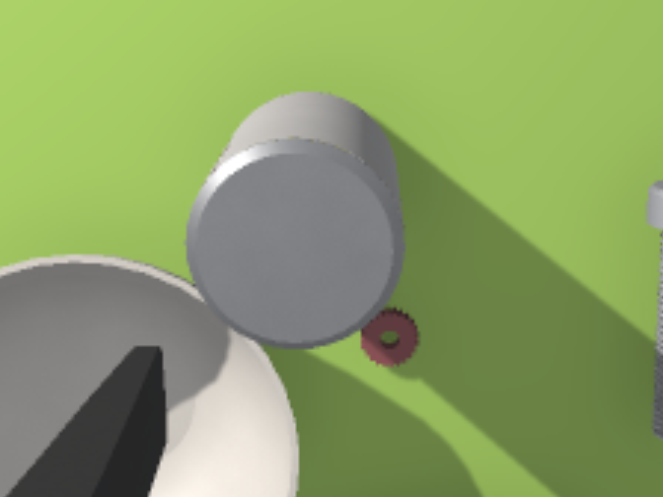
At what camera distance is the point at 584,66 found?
0.463 metres

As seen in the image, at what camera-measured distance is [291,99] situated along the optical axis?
44.9cm

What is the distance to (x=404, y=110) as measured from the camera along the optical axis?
47.0 centimetres

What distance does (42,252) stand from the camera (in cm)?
49.4

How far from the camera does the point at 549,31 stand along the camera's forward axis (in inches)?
18.06

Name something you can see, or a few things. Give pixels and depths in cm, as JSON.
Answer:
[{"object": "gear", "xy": [398, 347], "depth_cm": 49.3}, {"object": "bowl", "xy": [36, 374], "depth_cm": 50.5}, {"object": "can", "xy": [300, 223], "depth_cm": 37.2}]
